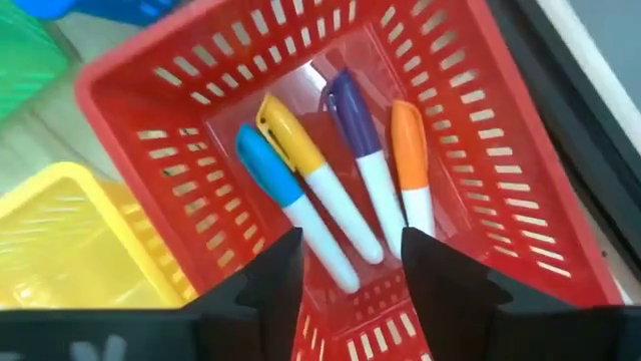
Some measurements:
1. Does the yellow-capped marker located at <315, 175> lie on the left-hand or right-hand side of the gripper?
left
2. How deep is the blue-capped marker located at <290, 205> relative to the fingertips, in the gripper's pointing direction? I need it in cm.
2.9
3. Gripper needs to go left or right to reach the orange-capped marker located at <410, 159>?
right
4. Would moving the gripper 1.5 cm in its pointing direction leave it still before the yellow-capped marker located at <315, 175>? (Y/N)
Y
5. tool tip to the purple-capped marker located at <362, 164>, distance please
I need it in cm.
4.0
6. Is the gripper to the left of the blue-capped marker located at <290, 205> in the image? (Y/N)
N
